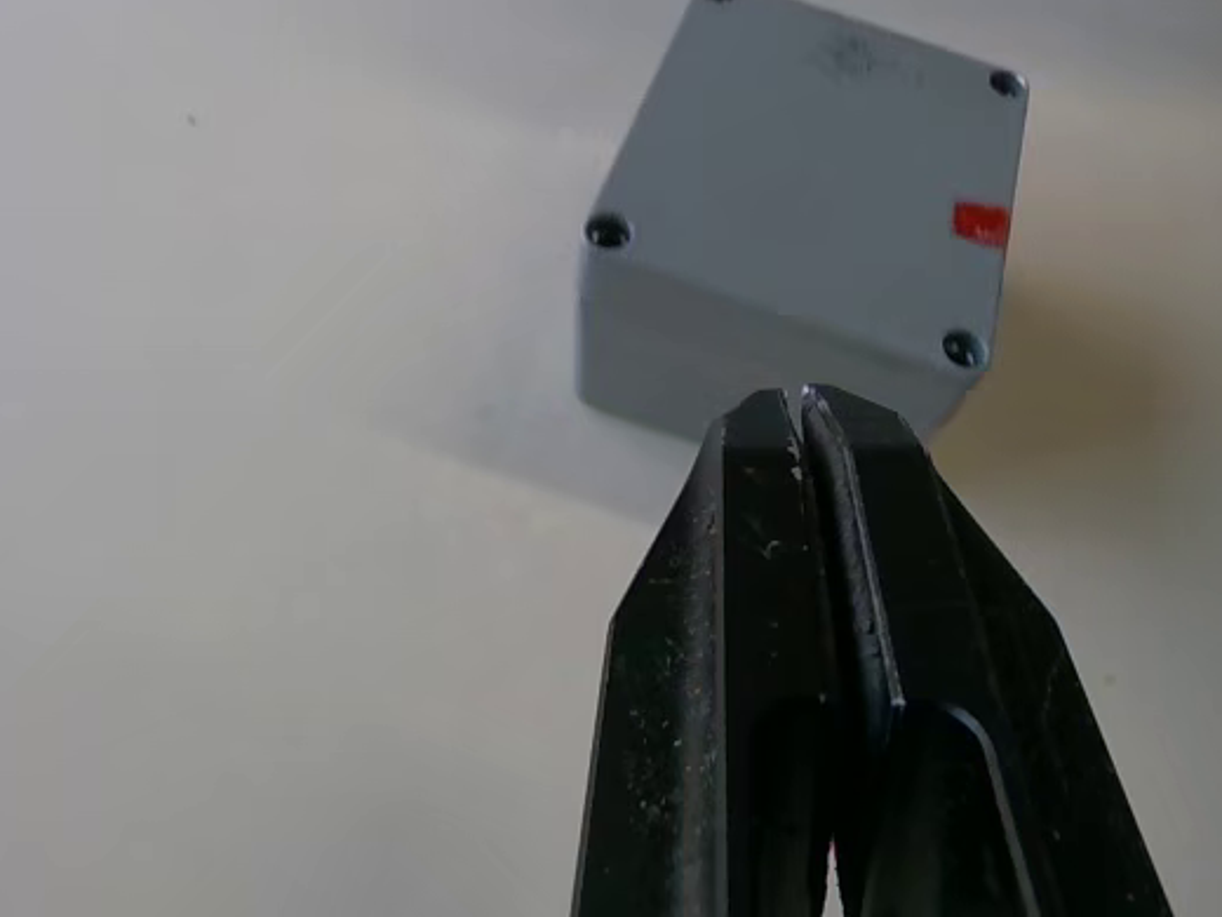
**I'd like to know the width of the lid.
(a) 150 millimetres
(b) 69 millimetres
(c) 327 millimetres**
b

